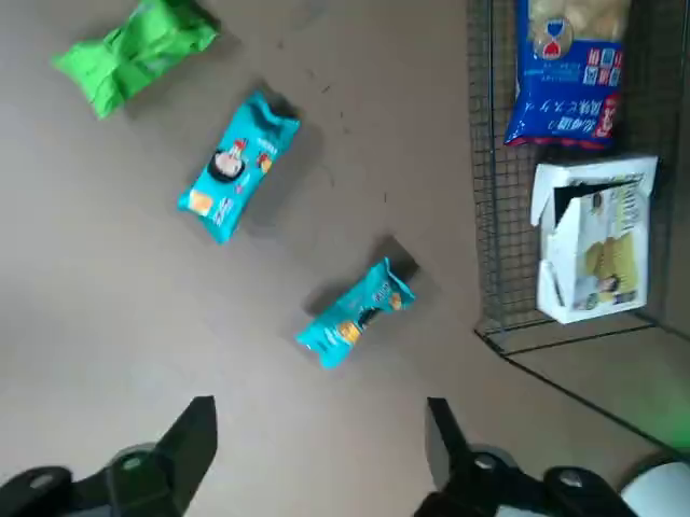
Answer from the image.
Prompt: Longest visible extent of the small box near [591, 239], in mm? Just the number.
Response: 156

